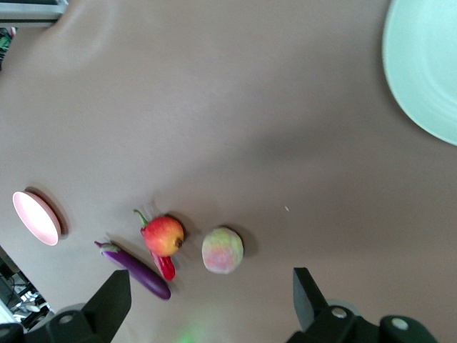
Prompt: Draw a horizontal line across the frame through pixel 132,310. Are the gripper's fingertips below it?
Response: no

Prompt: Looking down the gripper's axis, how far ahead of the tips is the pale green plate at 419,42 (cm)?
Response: roughly 12.0 cm

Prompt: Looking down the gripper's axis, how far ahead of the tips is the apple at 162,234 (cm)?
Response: roughly 35.6 cm

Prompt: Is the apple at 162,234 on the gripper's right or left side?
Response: left

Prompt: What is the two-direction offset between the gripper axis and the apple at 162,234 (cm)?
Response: left by 11.5 cm, down by 9.9 cm

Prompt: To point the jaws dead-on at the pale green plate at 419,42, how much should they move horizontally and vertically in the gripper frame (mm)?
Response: right by 195 mm, up by 173 mm

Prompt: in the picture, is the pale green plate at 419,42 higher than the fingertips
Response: yes

